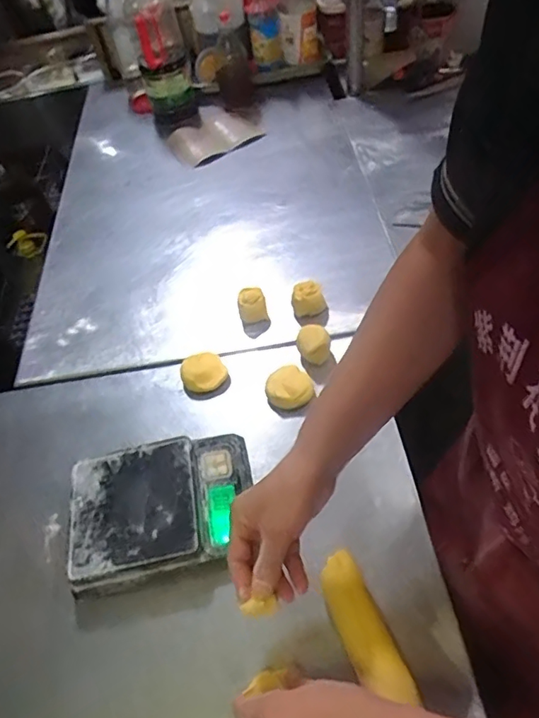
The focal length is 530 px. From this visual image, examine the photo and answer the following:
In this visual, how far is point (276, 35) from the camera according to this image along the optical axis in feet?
3.889

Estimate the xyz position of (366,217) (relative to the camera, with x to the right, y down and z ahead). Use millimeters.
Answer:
(166, -242, 905)

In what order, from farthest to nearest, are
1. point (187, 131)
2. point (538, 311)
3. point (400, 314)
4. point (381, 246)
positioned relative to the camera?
point (187, 131)
point (381, 246)
point (400, 314)
point (538, 311)

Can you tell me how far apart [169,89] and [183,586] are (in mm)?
1012

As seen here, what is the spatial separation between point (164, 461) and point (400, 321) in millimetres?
323

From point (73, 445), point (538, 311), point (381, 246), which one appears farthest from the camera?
point (381, 246)

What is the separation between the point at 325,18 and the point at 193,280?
827 mm

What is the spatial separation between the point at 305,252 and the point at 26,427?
1.601ft

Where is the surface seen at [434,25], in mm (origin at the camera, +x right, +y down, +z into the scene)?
(350, -708, 1127)

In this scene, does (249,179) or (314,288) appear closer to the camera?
(314,288)

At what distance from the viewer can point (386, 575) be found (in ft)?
1.798

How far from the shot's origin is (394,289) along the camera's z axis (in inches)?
18.10

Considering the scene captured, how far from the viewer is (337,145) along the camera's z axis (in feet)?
3.449

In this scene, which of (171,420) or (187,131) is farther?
(187,131)

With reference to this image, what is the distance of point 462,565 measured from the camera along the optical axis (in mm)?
523

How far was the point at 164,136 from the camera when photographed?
1131mm

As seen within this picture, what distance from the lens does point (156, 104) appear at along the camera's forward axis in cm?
113.4

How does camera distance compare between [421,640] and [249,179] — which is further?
[249,179]

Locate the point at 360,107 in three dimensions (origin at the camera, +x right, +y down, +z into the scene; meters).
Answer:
(0.193, -0.535, 1.126)

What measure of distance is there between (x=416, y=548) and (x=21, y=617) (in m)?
0.426

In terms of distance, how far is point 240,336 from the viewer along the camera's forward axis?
0.770 meters

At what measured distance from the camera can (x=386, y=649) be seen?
47.3 cm

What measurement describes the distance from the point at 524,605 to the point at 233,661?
0.887 feet
